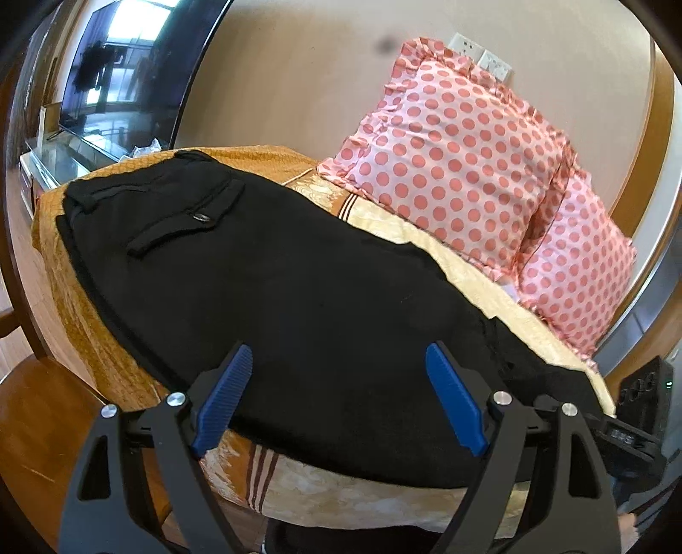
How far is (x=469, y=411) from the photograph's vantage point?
6.8 cm

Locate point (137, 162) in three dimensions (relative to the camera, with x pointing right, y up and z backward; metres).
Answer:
(-0.243, 0.140, -0.218)

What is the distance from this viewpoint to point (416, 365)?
0.163m

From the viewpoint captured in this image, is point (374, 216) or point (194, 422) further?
point (374, 216)

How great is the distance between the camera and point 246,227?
19.2 centimetres

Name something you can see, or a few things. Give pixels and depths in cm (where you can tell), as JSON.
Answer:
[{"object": "gold bedspread", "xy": [85, 307]}, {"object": "buttoned back pocket", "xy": [188, 217], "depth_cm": 16.2}, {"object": "TV", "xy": [115, 73]}, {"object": "wooden floor", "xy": [70, 347]}]

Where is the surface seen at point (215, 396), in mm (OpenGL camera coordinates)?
(-41, -38, -72)

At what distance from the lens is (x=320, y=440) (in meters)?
0.101

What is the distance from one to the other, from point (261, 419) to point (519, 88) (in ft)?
2.654

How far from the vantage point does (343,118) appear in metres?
0.584

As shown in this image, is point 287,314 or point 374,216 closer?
point 287,314

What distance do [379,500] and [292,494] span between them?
6.2 centimetres

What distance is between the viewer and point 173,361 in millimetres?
93

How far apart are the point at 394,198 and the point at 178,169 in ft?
1.344

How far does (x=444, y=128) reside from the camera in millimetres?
452

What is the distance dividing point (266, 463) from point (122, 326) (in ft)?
0.375

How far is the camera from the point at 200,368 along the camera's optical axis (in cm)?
9.8

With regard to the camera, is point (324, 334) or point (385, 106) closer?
point (324, 334)
